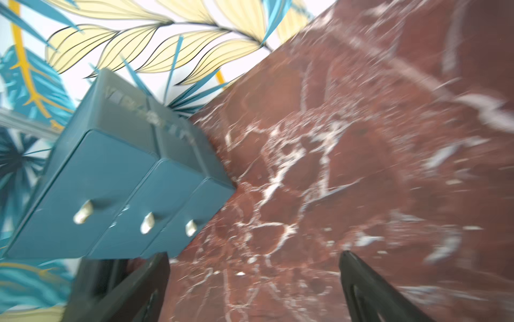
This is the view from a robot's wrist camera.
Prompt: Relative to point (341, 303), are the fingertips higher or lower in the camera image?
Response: higher

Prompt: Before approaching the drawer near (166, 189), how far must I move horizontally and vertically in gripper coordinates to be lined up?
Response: left by 12.3 centimeters, then down by 6.3 centimeters

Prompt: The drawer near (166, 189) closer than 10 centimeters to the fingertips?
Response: no

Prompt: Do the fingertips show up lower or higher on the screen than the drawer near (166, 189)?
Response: lower

